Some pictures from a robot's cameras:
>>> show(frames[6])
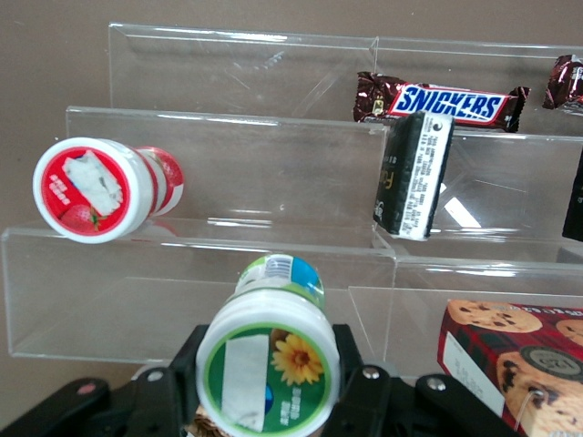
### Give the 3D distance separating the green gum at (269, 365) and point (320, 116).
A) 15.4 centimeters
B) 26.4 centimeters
B

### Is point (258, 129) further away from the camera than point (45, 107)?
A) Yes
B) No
B

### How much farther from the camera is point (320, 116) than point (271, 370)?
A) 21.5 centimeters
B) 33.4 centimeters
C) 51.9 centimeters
A

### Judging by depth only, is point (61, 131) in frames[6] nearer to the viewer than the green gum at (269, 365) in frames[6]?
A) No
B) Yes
A

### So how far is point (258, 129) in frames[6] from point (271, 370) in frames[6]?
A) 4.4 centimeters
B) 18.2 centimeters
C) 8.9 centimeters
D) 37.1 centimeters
B

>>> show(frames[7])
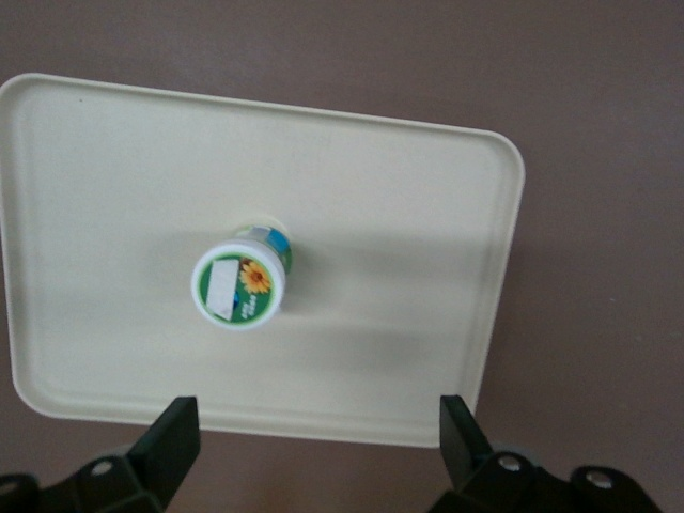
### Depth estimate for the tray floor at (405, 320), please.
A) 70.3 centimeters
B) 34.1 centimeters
B

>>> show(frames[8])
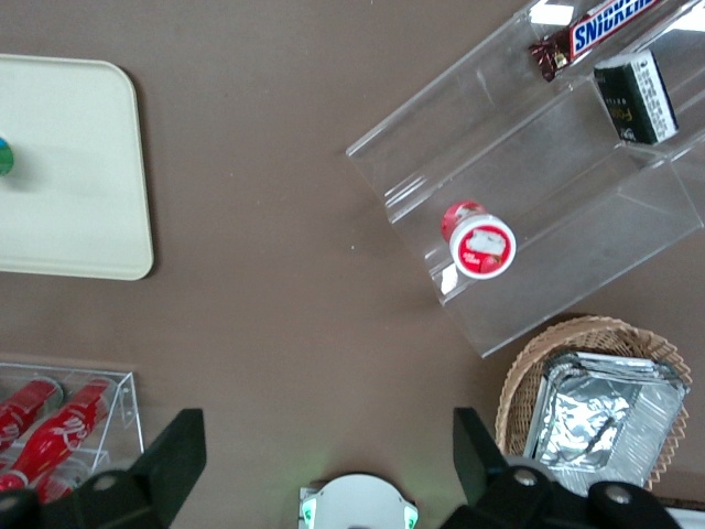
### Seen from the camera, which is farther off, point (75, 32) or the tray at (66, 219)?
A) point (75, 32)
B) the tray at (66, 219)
B

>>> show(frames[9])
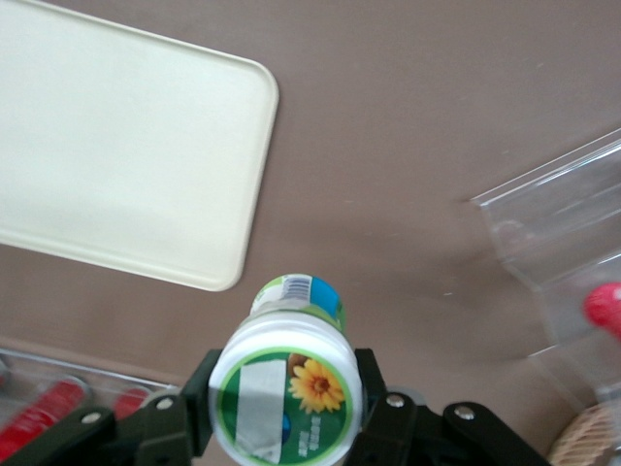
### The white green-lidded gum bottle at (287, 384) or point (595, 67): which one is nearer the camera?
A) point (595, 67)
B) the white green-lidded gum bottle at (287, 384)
B

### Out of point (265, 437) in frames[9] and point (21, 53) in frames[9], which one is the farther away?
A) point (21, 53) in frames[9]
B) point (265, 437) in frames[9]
A

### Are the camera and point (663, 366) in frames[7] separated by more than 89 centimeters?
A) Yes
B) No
B

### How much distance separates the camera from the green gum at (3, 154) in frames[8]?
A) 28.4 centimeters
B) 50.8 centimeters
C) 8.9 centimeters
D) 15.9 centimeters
B

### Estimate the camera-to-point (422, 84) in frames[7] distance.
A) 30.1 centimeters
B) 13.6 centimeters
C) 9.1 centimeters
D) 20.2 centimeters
A

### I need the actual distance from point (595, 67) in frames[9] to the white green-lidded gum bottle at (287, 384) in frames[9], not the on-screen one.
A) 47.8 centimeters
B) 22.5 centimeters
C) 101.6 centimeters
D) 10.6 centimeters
A

